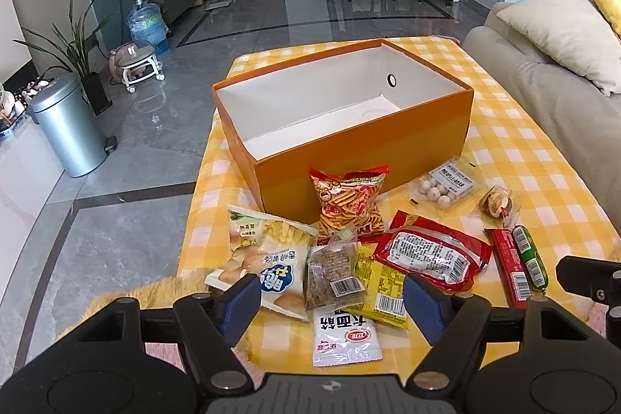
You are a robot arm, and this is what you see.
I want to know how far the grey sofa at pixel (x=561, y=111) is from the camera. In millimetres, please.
635 mm.

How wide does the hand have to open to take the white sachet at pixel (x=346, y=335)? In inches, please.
2.2 in.

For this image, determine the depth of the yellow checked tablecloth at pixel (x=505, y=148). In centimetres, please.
48.3 cm.

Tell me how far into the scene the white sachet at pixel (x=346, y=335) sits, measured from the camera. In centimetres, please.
29.9 cm.

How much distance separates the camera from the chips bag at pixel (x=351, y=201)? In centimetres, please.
34.8 cm.

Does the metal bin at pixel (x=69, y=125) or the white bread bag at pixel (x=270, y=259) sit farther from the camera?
The metal bin.

